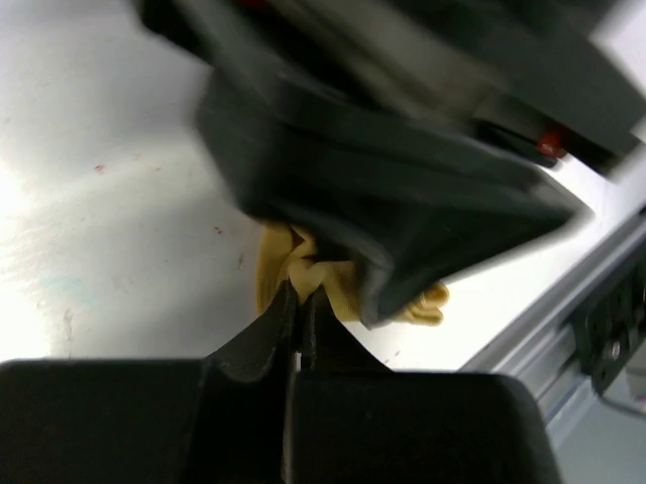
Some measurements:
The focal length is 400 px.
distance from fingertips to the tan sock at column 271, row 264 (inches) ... 0.7
